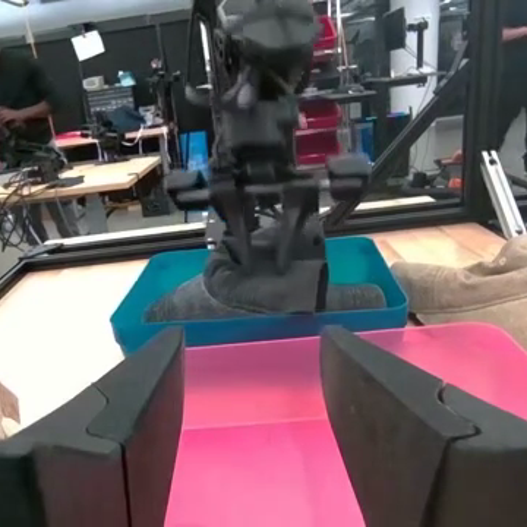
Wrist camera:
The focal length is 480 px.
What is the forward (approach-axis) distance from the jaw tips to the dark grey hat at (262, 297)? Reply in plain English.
The along-axis distance from the fingertips to the dark grey hat at (262, 297) works out to 11.3in.
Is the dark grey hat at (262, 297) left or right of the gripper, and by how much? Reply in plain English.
Seen from the wrist camera, the dark grey hat at (262, 297) is offset from the fingertips by 1.3in right.
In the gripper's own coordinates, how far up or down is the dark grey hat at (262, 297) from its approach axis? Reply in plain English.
For the arm to point straight at the dark grey hat at (262, 297), its up/down shift in gripper coordinates is 4.4in down.
